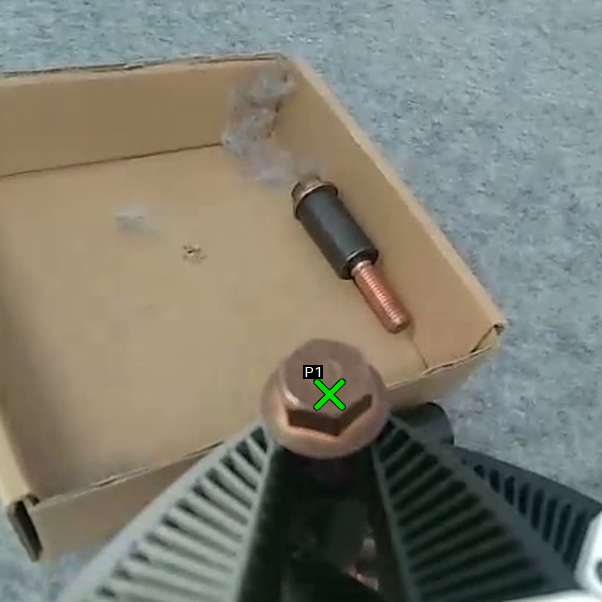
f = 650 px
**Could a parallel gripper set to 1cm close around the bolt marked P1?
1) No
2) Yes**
1

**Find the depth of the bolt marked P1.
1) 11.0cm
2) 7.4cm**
1

